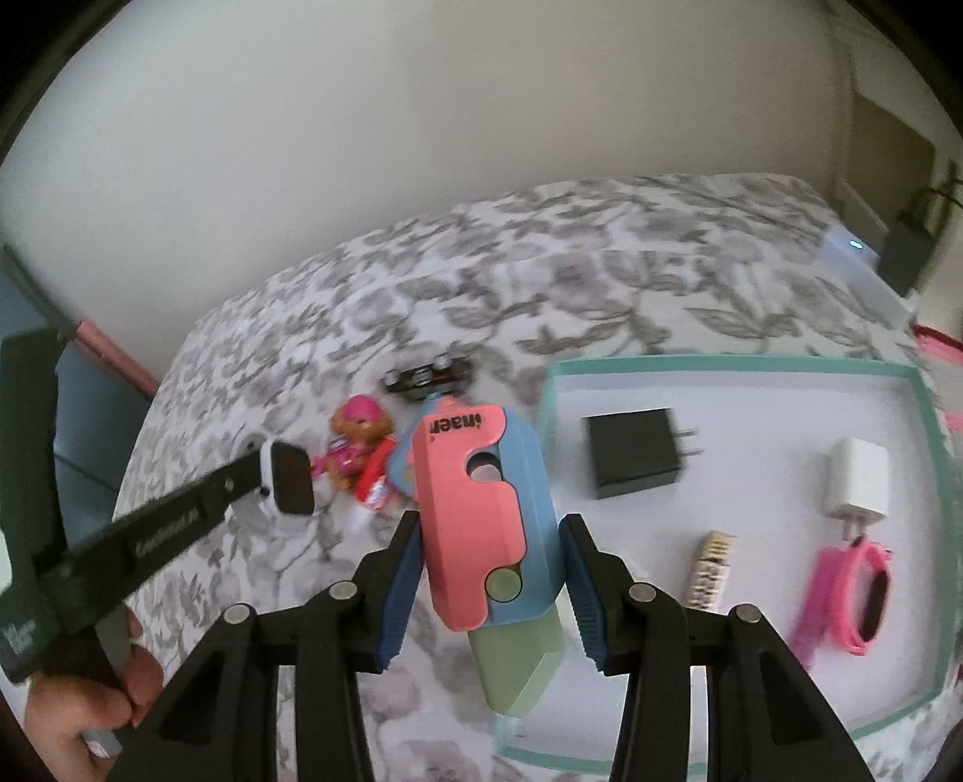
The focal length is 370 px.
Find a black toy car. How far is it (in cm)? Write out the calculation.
Pixel: (428, 376)
Opposite edges: (383, 387), (473, 369)
Apparent size = √((473 − 383)² + (387 − 369)²) = 92 px
Real size ≈ 7.1 cm
Depth = focal length × real size ÷ apparent size = 370 × 7.1 ÷ 92 = 28.6 cm
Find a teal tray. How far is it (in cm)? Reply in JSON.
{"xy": [723, 363], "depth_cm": 19.4}
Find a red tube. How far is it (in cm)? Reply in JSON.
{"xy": [377, 485], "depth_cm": 24.6}
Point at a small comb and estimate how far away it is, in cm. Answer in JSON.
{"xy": [711, 569], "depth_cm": 14.8}
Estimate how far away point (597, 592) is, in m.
0.076
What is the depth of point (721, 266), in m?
0.250
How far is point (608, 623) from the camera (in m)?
0.067
